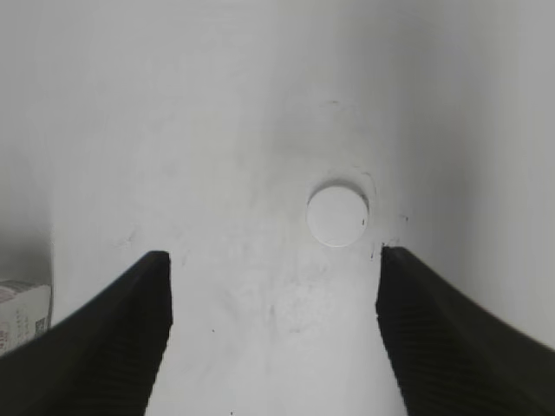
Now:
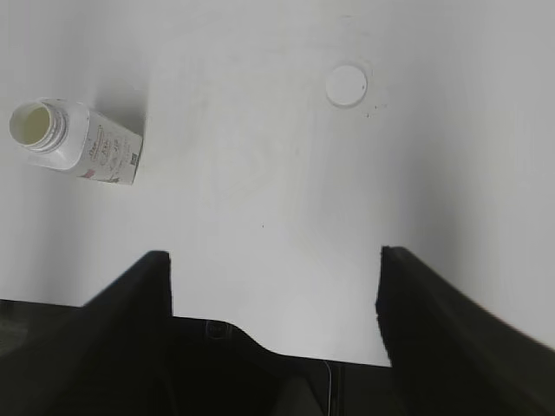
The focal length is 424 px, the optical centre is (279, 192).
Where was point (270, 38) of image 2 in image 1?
[220, 136]
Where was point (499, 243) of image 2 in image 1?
out of view
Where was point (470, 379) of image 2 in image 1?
on the gripper
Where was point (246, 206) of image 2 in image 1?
[207, 384]
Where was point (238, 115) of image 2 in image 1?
[183, 254]
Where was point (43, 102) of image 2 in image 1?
out of view
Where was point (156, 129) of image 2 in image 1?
[67, 275]
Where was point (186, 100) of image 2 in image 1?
[105, 232]
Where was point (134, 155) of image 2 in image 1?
[40, 321]
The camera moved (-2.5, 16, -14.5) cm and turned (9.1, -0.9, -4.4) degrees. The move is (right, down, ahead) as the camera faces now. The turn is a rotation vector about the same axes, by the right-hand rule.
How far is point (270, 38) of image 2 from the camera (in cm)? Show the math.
In image 1: (220, 136)
Lens distortion: small
Corrected for the turn = (220, 136) rotated by (-9.1, 0.9, 4.4) degrees = (229, 200)
Parallax in y = 200 - 38 = 162 px
Pixels from centre = 200 - 192 = 8 px
Depth = (focal length * move down - pixels from centre * move ahead) / parallax = (424 * 16 - 8 * (-14.5)) / 162 = (6784 - (-116)) / 162 = 6900 / 162 = 42.6 cm
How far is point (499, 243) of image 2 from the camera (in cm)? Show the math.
In image 1: out of view, so can't triangulate
Depth by eye ~ 37.6 cm
